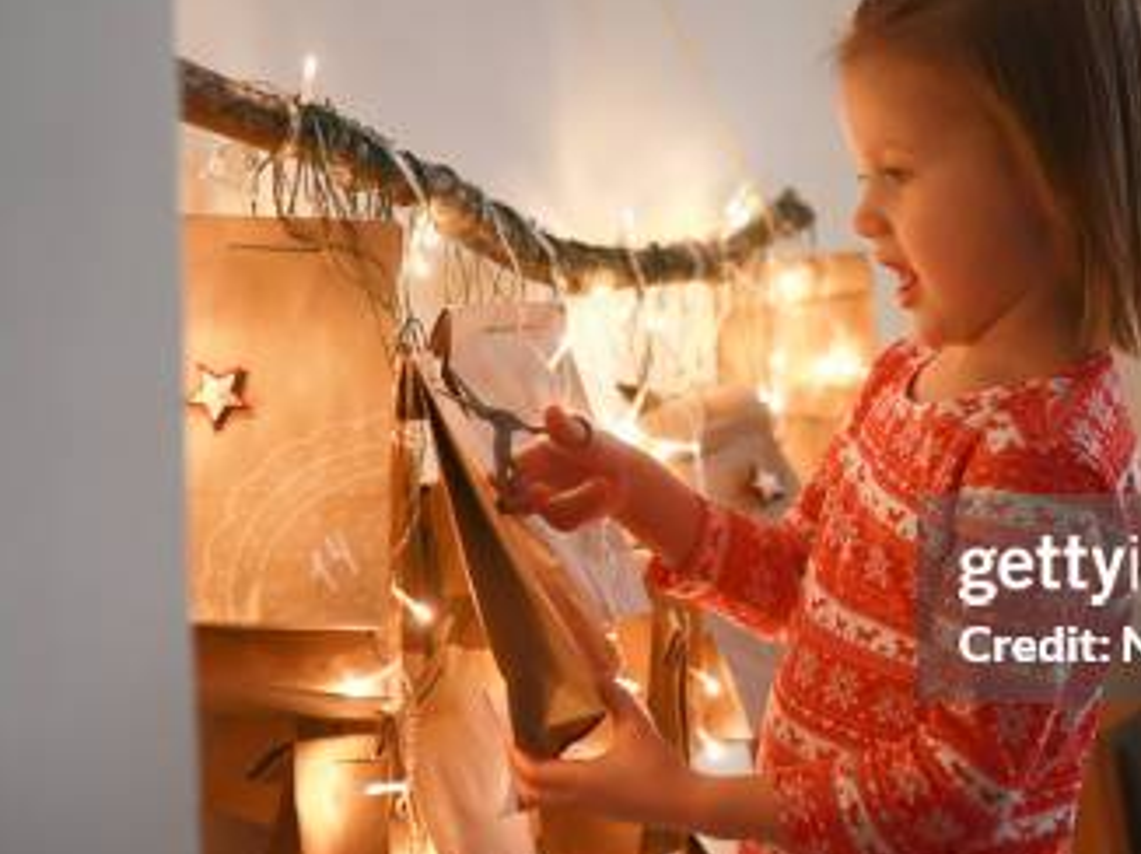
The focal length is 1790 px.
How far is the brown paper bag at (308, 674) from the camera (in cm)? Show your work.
Endpoints: (195, 672), (398, 679)
Actual size ≈ 10.4 cm
Size in the image = √((398 - 195)² + (679 - 672)²) = 203 px
Distance from the camera = focal length × actual size / size in the image = 1790 × 10.4 / 203 = 91.7 cm
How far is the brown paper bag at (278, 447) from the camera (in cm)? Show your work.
Endpoints: (298, 219), (283, 632)
Actual size ≈ 20.8 cm
Size in the image = √((298 - 283)² + (632 - 219)²) = 413 px
Distance from the camera = focal length × actual size / size in the image = 1790 × 20.8 / 413 = 90.2 cm
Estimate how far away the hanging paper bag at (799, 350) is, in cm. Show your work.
Endpoints: (801, 253), (801, 479)
Actual size ≈ 19.2 cm
Size in the image = 479 - 253 = 226 px
Distance from the camera = focal length × actual size / size in the image = 1790 × 19.2 / 226 = 152.1 cm
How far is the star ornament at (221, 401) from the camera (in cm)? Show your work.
Endpoints: (217, 366), (217, 431)
Actual size ≈ 3.3 cm
Size in the image = 431 - 366 = 65 px
Distance from the camera = focal length × actual size / size in the image = 1790 × 3.3 / 65 = 90.9 cm
